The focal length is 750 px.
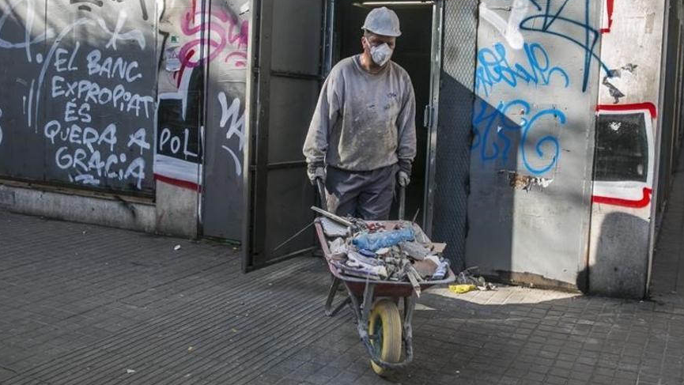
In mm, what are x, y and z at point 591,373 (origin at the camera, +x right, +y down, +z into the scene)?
(1521, 1102, 4548)

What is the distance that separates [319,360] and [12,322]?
2.22 m

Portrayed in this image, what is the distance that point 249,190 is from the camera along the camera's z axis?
19.5 feet

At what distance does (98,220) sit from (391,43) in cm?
479

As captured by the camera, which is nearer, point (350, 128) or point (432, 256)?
point (432, 256)

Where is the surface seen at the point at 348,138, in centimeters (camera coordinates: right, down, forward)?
(5, -38, 534)

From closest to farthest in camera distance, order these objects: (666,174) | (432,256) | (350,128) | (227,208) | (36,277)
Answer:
(432,256), (350,128), (36,277), (227,208), (666,174)

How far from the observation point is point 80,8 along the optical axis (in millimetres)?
8517

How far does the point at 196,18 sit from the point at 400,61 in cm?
226

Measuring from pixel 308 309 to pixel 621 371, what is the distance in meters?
2.28

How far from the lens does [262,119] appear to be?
6.00 metres

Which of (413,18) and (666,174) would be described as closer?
(413,18)

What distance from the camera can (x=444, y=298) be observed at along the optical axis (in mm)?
6044

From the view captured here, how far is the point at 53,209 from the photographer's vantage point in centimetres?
883

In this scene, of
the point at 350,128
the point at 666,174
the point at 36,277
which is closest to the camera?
the point at 350,128

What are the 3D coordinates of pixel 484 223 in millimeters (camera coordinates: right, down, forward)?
(1232, 266, 6469)

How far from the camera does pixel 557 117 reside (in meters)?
6.10

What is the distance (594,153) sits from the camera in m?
5.97

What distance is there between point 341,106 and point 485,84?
1.67m

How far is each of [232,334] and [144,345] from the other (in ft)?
1.90

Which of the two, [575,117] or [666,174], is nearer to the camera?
[575,117]

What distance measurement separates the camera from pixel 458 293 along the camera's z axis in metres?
6.17

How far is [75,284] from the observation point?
248 inches
